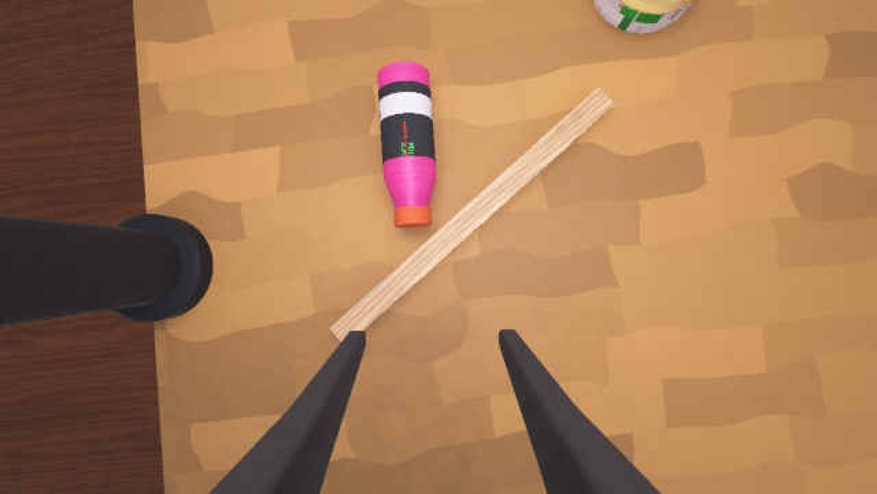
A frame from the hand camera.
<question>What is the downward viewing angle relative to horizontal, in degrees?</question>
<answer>About 86°</answer>
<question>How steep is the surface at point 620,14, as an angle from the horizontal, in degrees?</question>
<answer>About 90°</answer>
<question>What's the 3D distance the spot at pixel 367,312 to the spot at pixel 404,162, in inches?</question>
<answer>About 4.9 inches</answer>
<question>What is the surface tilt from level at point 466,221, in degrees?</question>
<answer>About 0°</answer>
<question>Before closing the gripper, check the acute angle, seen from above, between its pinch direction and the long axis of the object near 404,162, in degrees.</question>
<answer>About 86°</answer>
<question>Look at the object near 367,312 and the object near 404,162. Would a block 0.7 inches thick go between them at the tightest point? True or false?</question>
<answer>False</answer>
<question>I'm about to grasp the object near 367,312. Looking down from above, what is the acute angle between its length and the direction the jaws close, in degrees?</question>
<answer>About 41°</answer>
